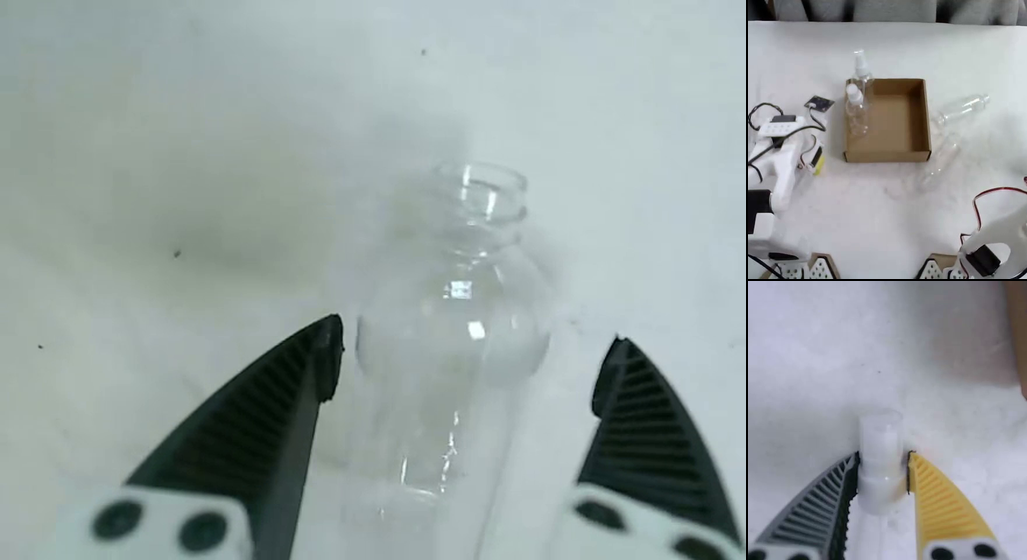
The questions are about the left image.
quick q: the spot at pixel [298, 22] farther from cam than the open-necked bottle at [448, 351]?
No.
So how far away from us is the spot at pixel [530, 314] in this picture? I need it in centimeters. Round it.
Approx. 15 cm.
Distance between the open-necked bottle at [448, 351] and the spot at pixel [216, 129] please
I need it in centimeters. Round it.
Approx. 8 cm.
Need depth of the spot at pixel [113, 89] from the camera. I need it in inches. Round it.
Approx. 5 in.
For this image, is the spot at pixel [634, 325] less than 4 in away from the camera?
No.
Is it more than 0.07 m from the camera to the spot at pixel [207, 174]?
Yes.
